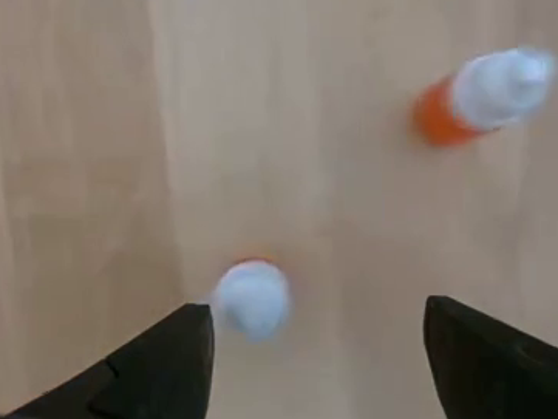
Before grasping the orange-banded dropper bottle at pixel 484,98, should you move the gripper right?
Yes.
The orange-banded dropper bottle at pixel 484,98 — how far ahead of the fingertips along the approach axis?
Approximately 0.024 meters.
What's the end-effector-frame vertical offset between the gripper's line and the orange-banded dropper bottle at pixel 484,98?
Up: 0.044 meters.
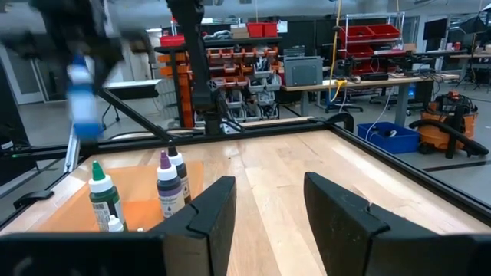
Before grasping the bottle at pixel 104,196, should you move the gripper right?
No.
The bottle at pixel 104,196 — how far ahead of the fingertips along the approach axis?
Approximately 0.158 meters.
What's the end-effector-frame vertical offset between the gripper's line and the bottle at pixel 104,196?
Down: 0.114 meters.
